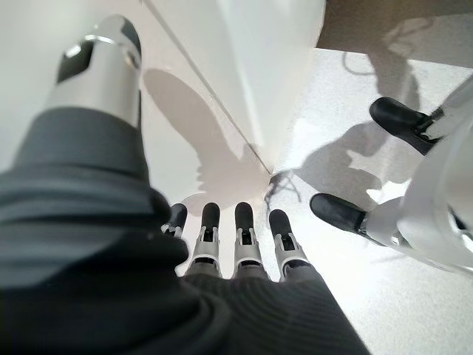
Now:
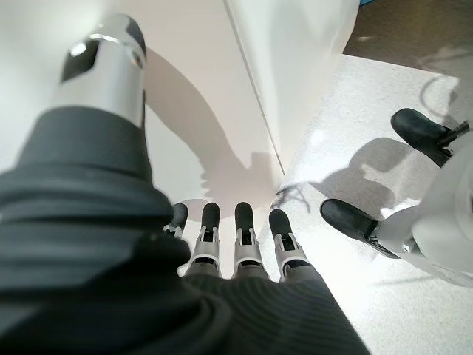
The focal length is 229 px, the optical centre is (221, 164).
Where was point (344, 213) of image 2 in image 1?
[333, 206]
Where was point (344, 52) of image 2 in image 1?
[317, 46]
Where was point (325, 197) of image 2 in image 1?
[315, 189]
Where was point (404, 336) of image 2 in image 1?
[402, 321]
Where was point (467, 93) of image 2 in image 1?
[439, 76]
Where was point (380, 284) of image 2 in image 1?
[374, 272]
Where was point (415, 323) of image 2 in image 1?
[411, 307]
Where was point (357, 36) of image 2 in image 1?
[328, 29]
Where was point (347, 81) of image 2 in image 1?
[323, 75]
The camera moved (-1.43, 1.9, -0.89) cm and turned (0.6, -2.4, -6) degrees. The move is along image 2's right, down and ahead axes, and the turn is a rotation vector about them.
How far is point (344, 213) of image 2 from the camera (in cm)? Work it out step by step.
In image 1: (333, 206)
Lens distortion: small
With the camera's turn undone = (333, 206) rotated by (-0.6, 2.4, 6) degrees = (340, 222)
Parallax in y = 222 - 213 = 9 px, too small to triangulate
Depth: about 54.3 cm
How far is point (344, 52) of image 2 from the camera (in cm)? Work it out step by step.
In image 1: (317, 46)
Lens distortion: small
With the camera's turn undone = (317, 46) rotated by (-0.6, 2.4, 6) degrees = (340, 58)
Parallax in y = 58 - 52 = 6 px, too small to triangulate
Depth: about 65.8 cm
